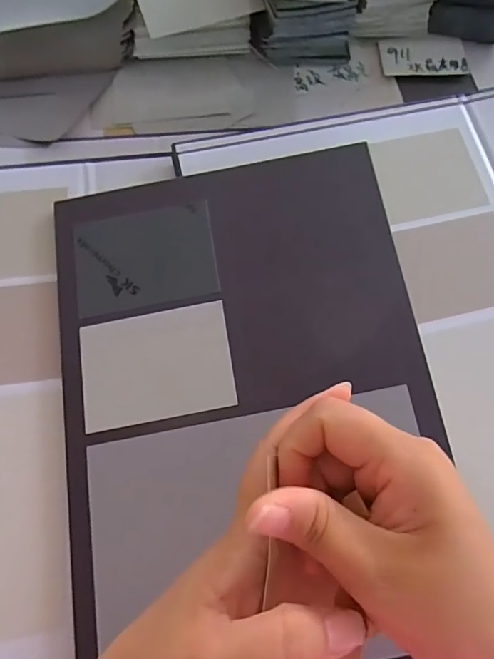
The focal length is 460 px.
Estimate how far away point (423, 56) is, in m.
0.470
